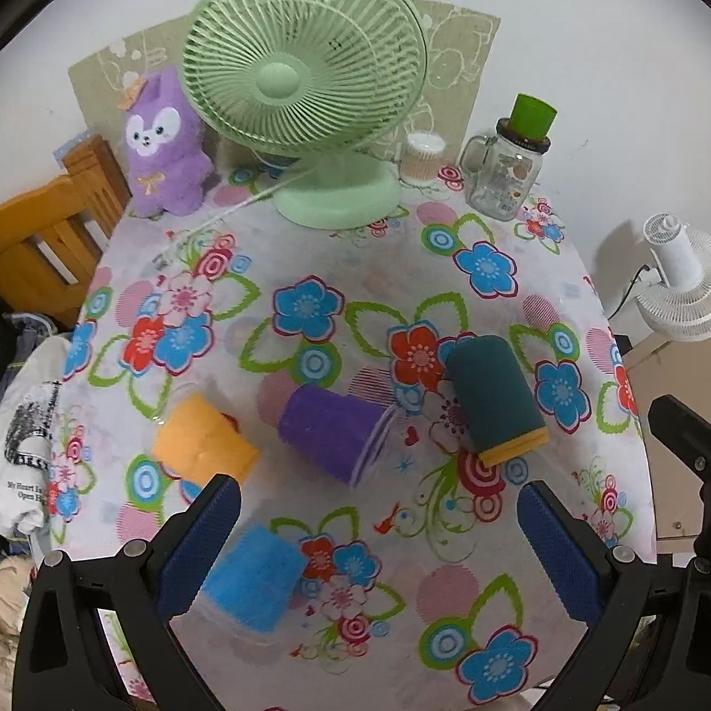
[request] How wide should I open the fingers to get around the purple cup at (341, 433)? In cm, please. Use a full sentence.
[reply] The real-world width of the purple cup at (341, 433) is close to 8 cm.
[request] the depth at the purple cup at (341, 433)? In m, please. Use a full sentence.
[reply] The purple cup at (341, 433) lies at roughly 0.23 m from the camera.
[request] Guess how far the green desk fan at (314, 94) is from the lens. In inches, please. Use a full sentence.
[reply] From the lens, the green desk fan at (314, 94) is about 7 in away.
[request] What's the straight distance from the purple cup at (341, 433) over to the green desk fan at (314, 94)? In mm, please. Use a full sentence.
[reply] The distance of the purple cup at (341, 433) from the green desk fan at (314, 94) is about 259 mm.
